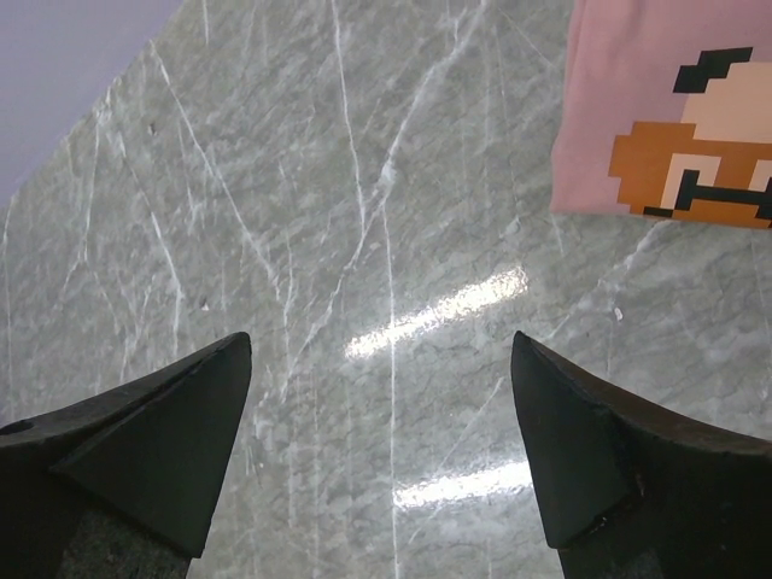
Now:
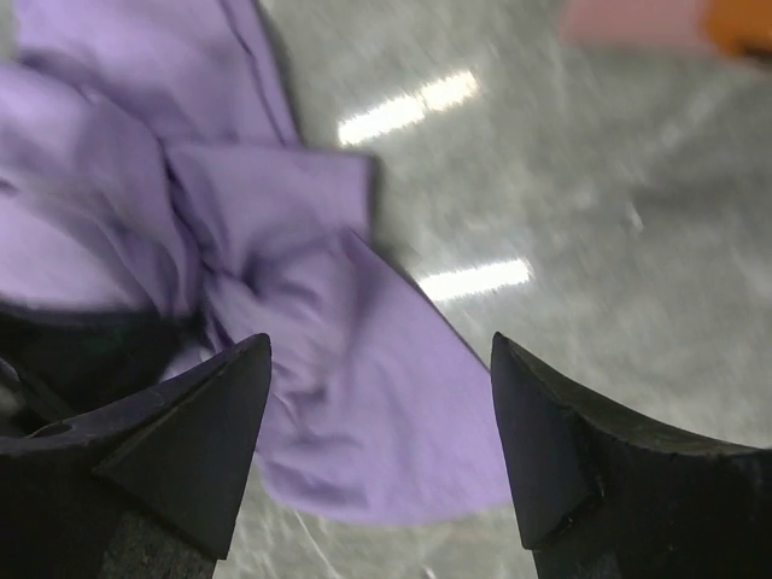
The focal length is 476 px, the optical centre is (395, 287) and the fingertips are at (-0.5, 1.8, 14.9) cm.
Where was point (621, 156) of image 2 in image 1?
[602, 275]
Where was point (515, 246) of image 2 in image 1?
[542, 336]
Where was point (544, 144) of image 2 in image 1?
[553, 269]
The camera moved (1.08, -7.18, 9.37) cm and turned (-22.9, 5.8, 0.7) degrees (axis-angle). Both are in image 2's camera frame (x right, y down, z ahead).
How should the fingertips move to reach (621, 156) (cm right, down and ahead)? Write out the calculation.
In image 1: (602, 275)
Lens distortion: small
Corrected for the turn = (602, 275) rotated by (22.9, -5.8, -0.7) degrees = (562, 74)
Parallax in y = 74 - 156 = -82 px
Pixels from centre = 74 - 287 = -213 px
Depth = (focal length * move down - pixels from centre * move ahead) / parallax = (476 * (-7.18) - (-213) * 9.37) / (-82) = (-3417.68 - (-1995.81)) / (-82) = -1421.87 / (-82) = 17.3 cm
Right of the camera = (x - centre x) * depth / focal length = (621 - 395) * 17.3 / 476 = 8.2 cm
Down from the camera = (y - centre y) * depth / focal length = (156 - 287) * 17.3 / 476 = -4.8 cm
Offset = (right, down, depth) - fingertips = (8.2, -4.8, 17.3) - (-0.5, 1.8, 14.9) = (8.7, -6.6, 2.4) cm
Between the fingers? no
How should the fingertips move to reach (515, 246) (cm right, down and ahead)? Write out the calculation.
In image 1: (542, 336)
Lens distortion: small
Corrected for the turn = (542, 336) rotated by (22.9, -5.8, -0.7) degrees = (494, 141)
Parallax in y = 141 - 246 = -105 px
Pixels from centre = 141 - 287 = -146 px
Depth = (focal length * move down - pixels from centre * move ahead) / parallax = (476 * (-7.18) - (-146) * 9.37) / (-105) = (-3417.68 - (-1368.02)) / (-105) = -2049.66 / (-105) = 19.5 cm
Right of the camera = (x - centre x) * depth / focal length = (515 - 395) * 19.5 / 476 = 4.9 cm
Down from the camera = (y - centre y) * depth / focal length = (246 - 287) * 19.5 / 476 = -1.7 cm
Offset = (right, down, depth) - fingertips = (4.9, -1.7, 19.5) - (-0.5, 1.8, 14.9) = (5.4, -3.5, 4.6) cm
Between the fingers? no
